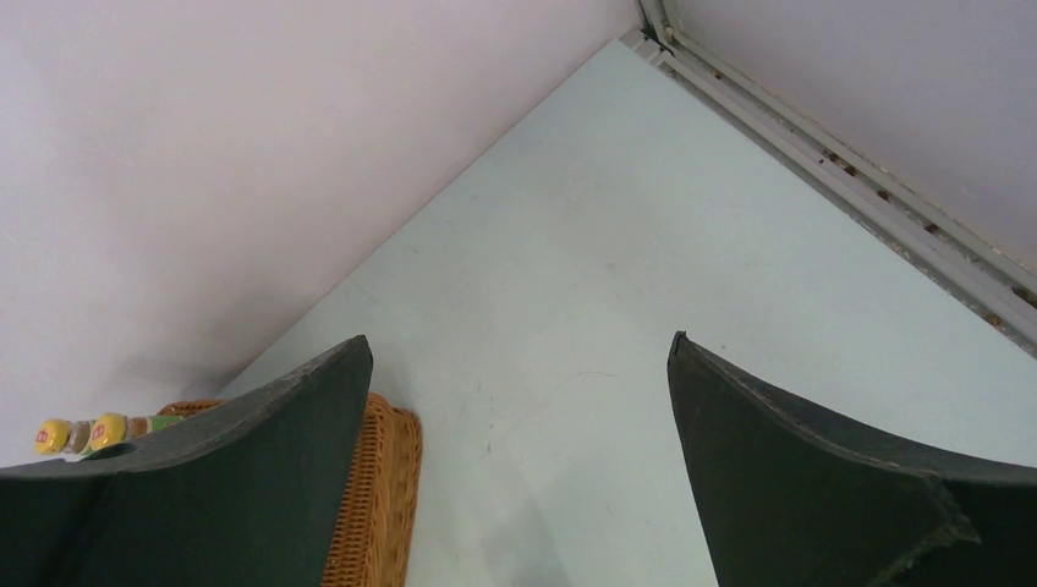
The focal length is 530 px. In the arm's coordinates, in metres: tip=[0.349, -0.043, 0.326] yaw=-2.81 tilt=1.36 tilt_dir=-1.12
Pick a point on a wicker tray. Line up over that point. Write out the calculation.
Wicker tray: at (368, 550)
Going straight down, the gripper lands at: (717, 469)
Offset right in the picture ≈ -0.285 m
Offset up in the picture ≈ -0.059 m
Picture right, in the arm's axes = (cos(yaw), sin(yaw)) = (cos(-2.81), sin(-2.81)) = (-0.946, -0.326)
Picture up, in the arm's axes = (-sin(yaw), cos(yaw)) = (0.326, -0.946)
Move = offset right * picture right + offset up * picture up = -0.285 * (-0.946, -0.326) + (-0.059) * (0.326, -0.946) = (0.250, 0.149) m
New position = tip + move = (0.349, -0.043) + (0.250, 0.149) = (0.599, 0.106) m
Distance to move = sqrt(0.250^2 + 0.149^2) = 0.291 m
Lined up already (within 0.02 m)? 0.291 >= 0.02, so no
